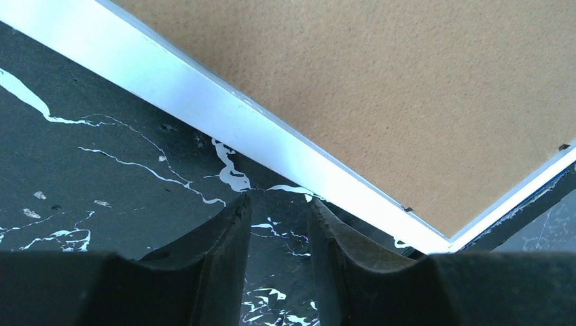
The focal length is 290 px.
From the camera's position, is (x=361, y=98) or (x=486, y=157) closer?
(x=361, y=98)

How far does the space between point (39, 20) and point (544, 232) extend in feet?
1.556

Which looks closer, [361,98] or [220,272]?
[220,272]

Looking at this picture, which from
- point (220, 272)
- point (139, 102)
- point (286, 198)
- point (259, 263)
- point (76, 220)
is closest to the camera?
point (220, 272)

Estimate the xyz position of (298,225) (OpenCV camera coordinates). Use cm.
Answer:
(1.0, 3.9, 18.9)

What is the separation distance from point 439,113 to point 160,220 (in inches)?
5.96

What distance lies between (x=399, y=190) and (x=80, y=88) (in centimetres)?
16.3

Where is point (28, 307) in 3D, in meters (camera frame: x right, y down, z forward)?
(-0.026, 0.014, 0.029)

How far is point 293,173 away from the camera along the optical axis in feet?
0.449

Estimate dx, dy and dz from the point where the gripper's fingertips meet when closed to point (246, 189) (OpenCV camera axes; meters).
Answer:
(-0.017, -0.005, 0.007)

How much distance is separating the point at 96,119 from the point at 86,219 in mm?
54

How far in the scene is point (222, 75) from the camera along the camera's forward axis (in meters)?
0.104

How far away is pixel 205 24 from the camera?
92 millimetres

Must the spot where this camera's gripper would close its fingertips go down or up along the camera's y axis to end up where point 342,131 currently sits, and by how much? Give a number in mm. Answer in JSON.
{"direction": "up", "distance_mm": 34}

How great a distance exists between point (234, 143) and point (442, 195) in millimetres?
145

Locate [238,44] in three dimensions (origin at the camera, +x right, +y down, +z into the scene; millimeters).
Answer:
(-15, -40, 97)

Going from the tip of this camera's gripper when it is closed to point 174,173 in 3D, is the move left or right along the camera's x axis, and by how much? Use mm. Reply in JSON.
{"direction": "left", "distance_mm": 48}

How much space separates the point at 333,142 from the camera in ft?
0.454

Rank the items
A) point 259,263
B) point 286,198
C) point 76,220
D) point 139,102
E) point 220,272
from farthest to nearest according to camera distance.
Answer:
point 259,263
point 286,198
point 76,220
point 139,102
point 220,272

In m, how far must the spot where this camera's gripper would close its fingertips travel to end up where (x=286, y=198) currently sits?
0.021

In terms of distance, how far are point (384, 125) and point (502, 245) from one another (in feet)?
0.958

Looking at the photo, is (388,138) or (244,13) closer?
(244,13)

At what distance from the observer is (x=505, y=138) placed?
17.4 centimetres

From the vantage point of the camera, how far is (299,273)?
0.224 m

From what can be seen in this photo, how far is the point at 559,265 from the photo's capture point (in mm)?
32

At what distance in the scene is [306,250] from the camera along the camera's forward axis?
209mm

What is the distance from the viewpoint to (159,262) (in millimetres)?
66
